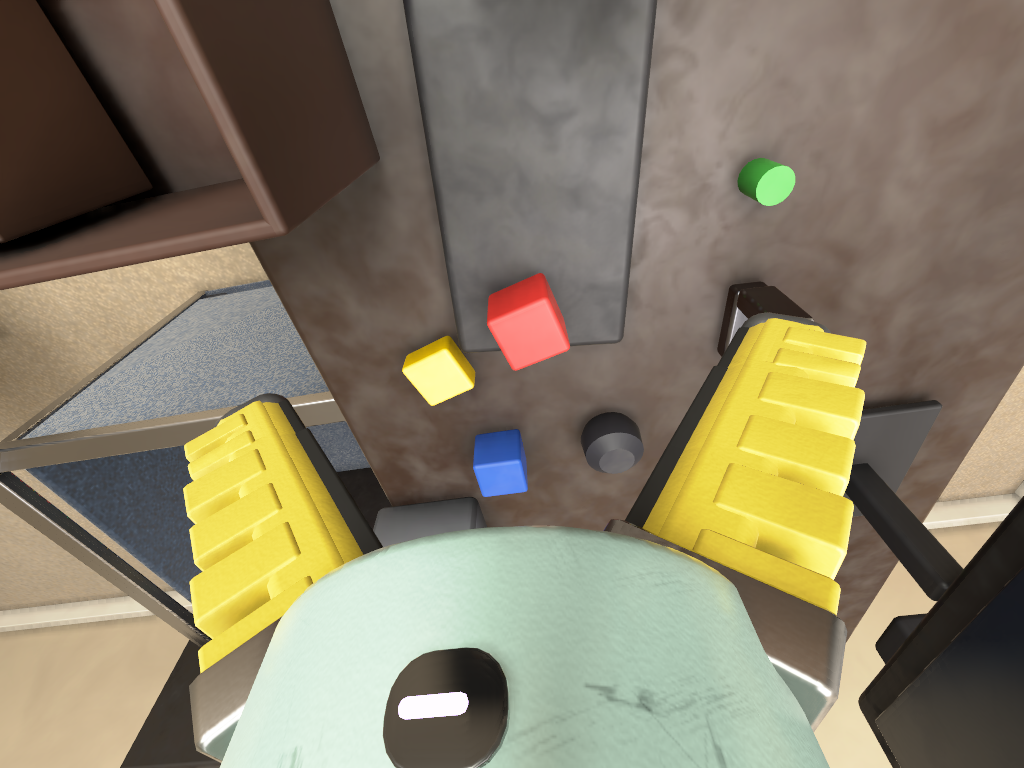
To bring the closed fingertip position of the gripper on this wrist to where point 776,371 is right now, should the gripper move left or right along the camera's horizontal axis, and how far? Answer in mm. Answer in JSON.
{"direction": "right", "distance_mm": 51}

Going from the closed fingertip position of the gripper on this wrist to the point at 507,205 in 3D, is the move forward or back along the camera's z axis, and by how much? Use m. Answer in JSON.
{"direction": "forward", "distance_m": 0.199}

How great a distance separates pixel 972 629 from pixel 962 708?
0.083m

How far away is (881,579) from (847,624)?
0.149m

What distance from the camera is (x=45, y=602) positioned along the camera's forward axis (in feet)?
7.079

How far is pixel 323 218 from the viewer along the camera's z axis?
0.338 metres

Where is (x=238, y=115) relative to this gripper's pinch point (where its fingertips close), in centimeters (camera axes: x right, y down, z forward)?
(-9.9, -10.2, 3.9)

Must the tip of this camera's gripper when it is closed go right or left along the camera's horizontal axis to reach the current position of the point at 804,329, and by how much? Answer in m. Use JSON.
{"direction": "right", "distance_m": 0.062}

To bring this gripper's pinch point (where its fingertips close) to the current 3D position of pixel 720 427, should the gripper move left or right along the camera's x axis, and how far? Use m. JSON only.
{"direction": "right", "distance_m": 0.036}

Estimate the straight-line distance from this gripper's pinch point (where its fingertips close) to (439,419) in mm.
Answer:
355

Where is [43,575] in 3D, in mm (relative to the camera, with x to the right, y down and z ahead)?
(-2173, 888, 2014)

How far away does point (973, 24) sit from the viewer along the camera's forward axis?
0.899 ft

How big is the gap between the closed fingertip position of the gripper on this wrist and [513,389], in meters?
0.323

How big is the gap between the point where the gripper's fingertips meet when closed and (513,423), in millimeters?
352

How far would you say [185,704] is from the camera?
3.425 feet

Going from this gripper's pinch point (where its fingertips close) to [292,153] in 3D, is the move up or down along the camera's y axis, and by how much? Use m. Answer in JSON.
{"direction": "up", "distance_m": 0.106}

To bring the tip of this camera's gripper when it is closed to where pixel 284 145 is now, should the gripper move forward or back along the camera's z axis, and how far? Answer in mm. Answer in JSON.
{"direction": "forward", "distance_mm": 67}

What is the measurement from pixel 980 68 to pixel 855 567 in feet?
2.101

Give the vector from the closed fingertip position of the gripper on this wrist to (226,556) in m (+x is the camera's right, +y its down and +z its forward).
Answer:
(-0.049, 0.025, -0.044)

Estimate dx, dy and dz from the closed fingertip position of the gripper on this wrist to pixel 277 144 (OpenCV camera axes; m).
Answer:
(-0.097, -0.104, 0.061)
